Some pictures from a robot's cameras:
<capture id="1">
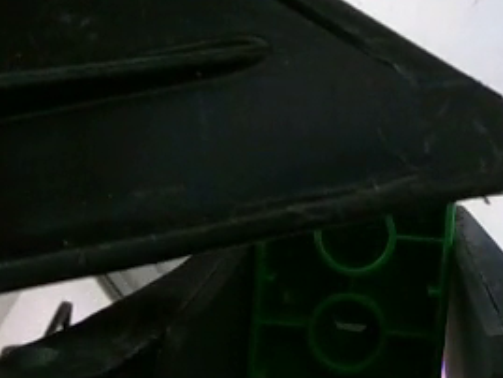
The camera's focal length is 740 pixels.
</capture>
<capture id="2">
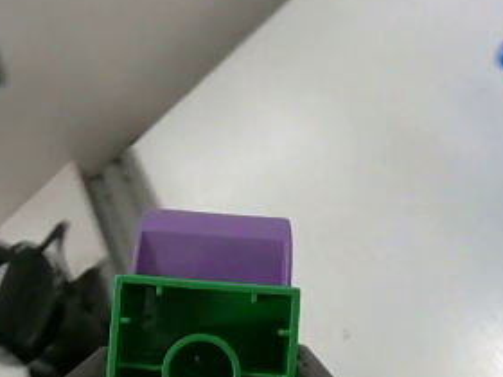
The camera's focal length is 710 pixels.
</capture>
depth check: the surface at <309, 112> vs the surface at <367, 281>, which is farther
Farther: the surface at <309, 112>
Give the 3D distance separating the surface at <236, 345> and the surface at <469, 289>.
It comes to 14.2 in.
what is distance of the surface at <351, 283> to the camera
I'd estimate 20.1 in.
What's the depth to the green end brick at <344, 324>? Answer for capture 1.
Roughly 4.9 in from the viewpoint.
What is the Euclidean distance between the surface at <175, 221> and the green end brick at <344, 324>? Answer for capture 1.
Estimated: 1.8 in.
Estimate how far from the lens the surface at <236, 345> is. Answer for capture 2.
Roughly 4.8 in from the viewpoint.
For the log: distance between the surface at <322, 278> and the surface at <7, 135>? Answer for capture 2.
Roughly 17.5 in in a straight line.
